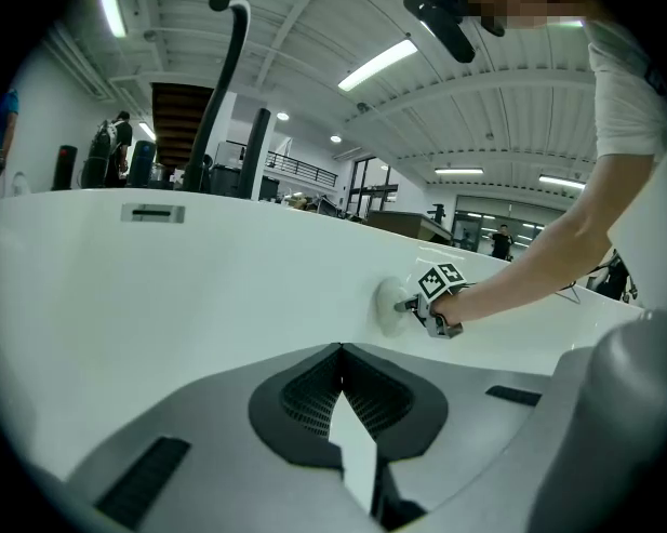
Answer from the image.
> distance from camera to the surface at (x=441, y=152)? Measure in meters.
approx. 2.813 meters
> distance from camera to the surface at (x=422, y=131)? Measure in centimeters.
approx. 235.1 centimeters
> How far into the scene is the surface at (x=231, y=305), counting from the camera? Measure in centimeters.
approx. 25.9 centimeters
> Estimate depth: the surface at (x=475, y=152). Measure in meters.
approx. 2.264 meters
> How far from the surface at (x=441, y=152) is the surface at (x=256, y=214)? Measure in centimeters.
approx. 438.1 centimeters
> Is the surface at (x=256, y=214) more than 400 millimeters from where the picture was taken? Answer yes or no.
no
